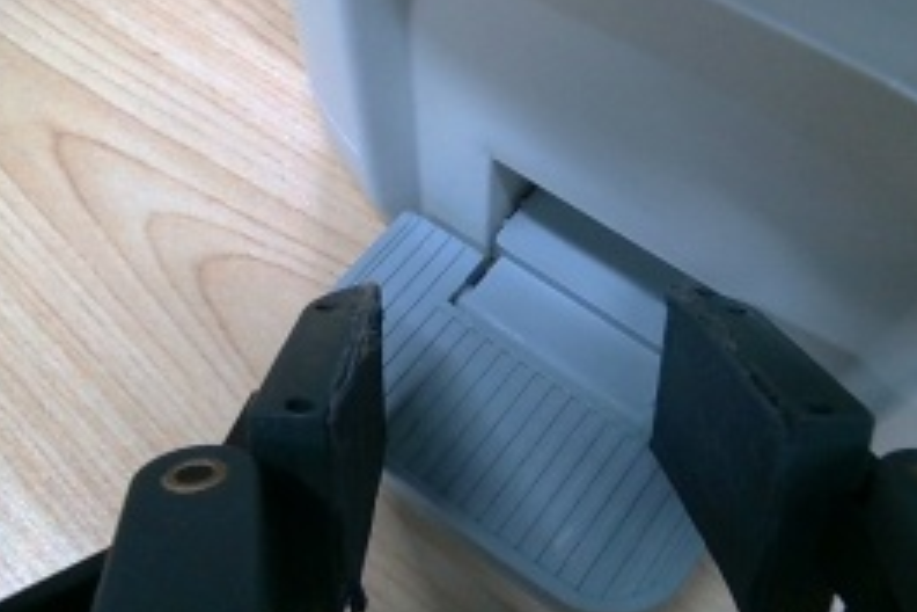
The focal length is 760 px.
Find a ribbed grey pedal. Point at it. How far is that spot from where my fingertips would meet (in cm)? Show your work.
Where the fingertips would meet: at (519, 384), depth ≈ 11.2 cm
Ribbed grey pedal: at (515, 457), depth ≈ 9.9 cm
Forward = object depth − fingertip depth = 9.9 − 11.2 = -1.3 cm
Right of the fingertips ≈ -0.2 cm
Down from the fingertips ≈ 0.9 cm
Straight-line distance = √(forward² + right² + down²) = √((-1.3)² + (-0.2)² + 0.9²) = 1.6 cm
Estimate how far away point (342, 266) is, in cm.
13.5
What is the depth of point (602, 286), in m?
0.107
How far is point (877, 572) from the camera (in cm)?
6.5
